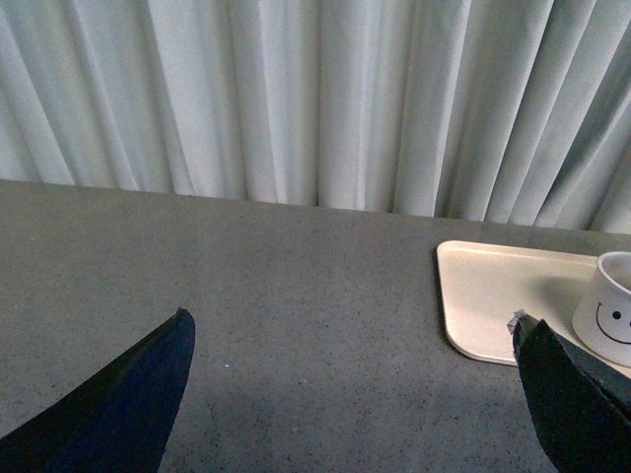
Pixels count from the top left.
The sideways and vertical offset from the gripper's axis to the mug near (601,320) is 286 millimeters to the right and 200 millimeters down.
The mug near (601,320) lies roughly 417 millimeters from the fingertips.
